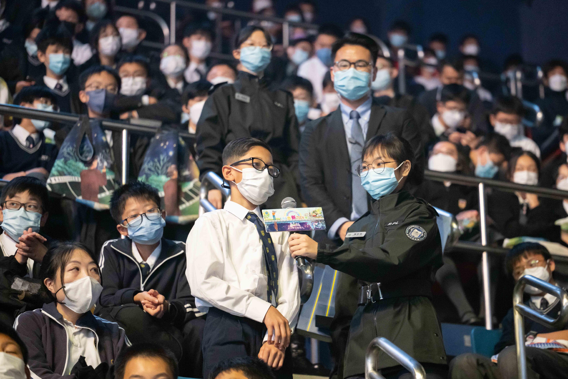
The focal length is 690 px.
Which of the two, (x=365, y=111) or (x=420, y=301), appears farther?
(x=365, y=111)

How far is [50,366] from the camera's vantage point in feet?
11.2

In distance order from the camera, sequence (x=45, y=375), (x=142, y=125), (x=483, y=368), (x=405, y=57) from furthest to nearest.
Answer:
(x=405, y=57) → (x=142, y=125) → (x=483, y=368) → (x=45, y=375)

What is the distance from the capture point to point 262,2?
1136 cm

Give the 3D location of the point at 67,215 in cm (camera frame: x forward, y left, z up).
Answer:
(509, 160, -19)

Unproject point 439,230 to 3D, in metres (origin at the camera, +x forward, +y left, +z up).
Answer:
(4.38, -0.99, -0.26)

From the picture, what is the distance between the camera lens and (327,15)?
13625 millimetres

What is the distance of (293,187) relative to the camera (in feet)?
16.4

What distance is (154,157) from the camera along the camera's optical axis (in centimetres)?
536

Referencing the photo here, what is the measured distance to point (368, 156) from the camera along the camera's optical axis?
3869 millimetres

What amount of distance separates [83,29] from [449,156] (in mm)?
4588

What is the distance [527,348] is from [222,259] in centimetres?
199

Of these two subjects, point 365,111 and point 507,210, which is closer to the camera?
point 365,111

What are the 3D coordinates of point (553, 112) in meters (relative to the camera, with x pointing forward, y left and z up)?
(9.69, -3.79, 1.09)

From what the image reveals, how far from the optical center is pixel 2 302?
3908 mm

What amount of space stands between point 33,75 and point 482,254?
4.65m

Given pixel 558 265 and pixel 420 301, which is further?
pixel 558 265

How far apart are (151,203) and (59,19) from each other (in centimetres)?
434

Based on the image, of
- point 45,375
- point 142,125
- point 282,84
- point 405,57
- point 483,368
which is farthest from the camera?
point 405,57

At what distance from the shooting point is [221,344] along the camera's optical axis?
3.22m

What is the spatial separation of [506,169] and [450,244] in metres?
2.52

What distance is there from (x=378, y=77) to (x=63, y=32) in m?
3.60

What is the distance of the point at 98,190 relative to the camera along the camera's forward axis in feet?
16.8
